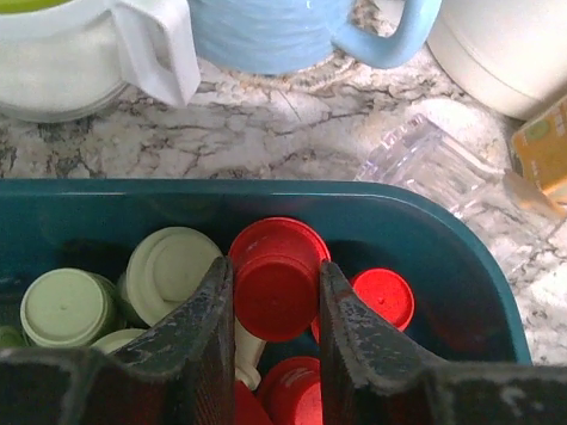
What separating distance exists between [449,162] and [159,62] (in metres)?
0.127

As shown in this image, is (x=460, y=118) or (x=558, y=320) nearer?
(x=558, y=320)

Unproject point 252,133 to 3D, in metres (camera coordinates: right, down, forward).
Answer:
(-0.015, -0.039, 0.230)

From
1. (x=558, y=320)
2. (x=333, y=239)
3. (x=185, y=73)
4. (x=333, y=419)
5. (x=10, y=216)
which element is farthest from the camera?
(x=558, y=320)

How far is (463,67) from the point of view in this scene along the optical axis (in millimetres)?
249

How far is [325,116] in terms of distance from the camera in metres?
0.241

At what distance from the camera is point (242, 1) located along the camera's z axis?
7.49 inches

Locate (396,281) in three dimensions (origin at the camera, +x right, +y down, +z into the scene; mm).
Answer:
(41, 25, 171)

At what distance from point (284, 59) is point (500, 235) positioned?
140 millimetres

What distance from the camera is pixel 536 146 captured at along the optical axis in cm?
23.6

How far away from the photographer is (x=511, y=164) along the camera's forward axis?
254 millimetres

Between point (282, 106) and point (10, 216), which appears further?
point (282, 106)

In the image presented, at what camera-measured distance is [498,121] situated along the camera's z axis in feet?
0.861

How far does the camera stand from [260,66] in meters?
0.222

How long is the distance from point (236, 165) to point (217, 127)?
22 millimetres

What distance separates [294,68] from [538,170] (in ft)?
0.441

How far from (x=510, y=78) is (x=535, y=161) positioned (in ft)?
0.146

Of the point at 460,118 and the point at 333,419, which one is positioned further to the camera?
the point at 460,118

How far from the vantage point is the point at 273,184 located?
15.3cm

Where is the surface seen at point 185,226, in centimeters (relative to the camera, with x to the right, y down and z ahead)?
(-3.4, 0.5, 16.2)

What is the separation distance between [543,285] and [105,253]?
20.8 centimetres

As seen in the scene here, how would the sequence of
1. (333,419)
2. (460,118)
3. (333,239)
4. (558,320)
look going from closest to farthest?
(333,419), (333,239), (558,320), (460,118)

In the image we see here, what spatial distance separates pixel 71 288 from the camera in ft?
0.481
